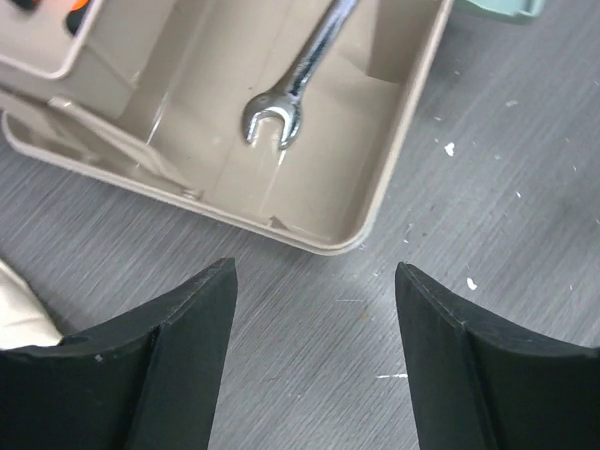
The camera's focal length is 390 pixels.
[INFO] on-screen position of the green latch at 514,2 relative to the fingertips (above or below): above
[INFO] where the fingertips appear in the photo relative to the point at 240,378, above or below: above
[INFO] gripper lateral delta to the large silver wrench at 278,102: left 3 cm
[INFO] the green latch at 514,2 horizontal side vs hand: right
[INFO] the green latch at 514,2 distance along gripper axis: 16 cm
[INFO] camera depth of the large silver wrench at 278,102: 31 cm
